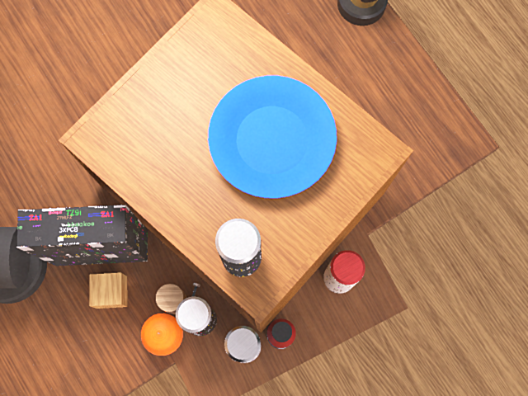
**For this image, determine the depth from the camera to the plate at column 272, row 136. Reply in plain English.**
Close to 98.4 cm.

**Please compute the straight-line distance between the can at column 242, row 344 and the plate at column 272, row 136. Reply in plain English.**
They're about 31.0 cm apart.

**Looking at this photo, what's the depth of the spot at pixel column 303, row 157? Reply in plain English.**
97.7 cm, roughly.

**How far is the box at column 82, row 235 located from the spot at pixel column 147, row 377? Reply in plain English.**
About 28.9 cm, straight-line.

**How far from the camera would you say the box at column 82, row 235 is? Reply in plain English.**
Its depth is about 101.7 cm.

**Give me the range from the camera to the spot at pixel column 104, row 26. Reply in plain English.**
Looks like 130.7 cm.

